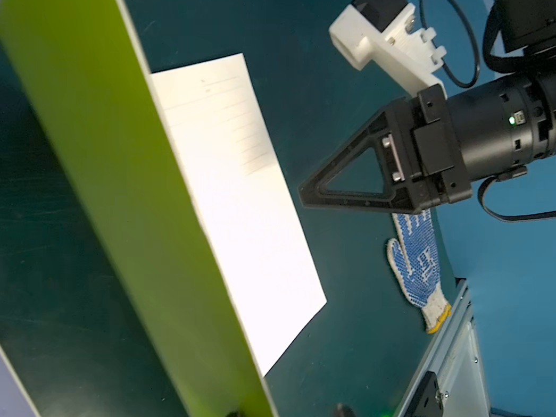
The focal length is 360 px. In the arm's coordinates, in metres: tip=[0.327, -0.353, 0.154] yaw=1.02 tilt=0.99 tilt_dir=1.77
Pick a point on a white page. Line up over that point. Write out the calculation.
White page: at (207, 94)
Spot straight below the gripper: (93, 336)
Error right in the image: about 0.059 m
Error up in the image: about 0.142 m
Image right, in the arm's axes = (cos(yaw), sin(yaw)) = (cos(1.02), sin(1.02)) = (0.523, 0.852)
Image up, in the arm's axes = (-sin(yaw), cos(yaw)) = (-0.852, 0.523)
Move = error right * image right + error up * image up = 0.059 * (0.523, 0.852) + 0.142 * (-0.852, 0.523) = (-0.090, 0.125) m
Goal = tip + move = (0.327, -0.353) + (-0.090, 0.125) = (0.237, -0.228) m
Distance to move = sqrt((-0.090)^2 + 0.125^2) = 0.154 m
Lined up before moving (within 0.02 m)? 0.154 >= 0.02, so no
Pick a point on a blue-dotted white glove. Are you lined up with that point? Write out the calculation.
Blue-dotted white glove: at (412, 252)
Spot straight below the gripper: (93, 336)
Error right in the image: about 0.384 m
Error up in the image: about 0.044 m
Image right, in the arm's axes = (cos(yaw), sin(yaw)) = (cos(1.02), sin(1.02)) = (0.523, 0.852)
Image up, in the arm's axes = (-sin(yaw), cos(yaw)) = (-0.852, 0.523)
Move = error right * image right + error up * image up = 0.384 * (0.523, 0.852) + 0.044 * (-0.852, 0.523) = (0.163, 0.350) m
Goal = tip + move = (0.327, -0.353) + (0.163, 0.350) = (0.490, -0.003) m
Distance to move = sqrt(0.163^2 + 0.350^2) = 0.386 m
Lined up (within 0.02 m)? 0.386 >= 0.02, so no
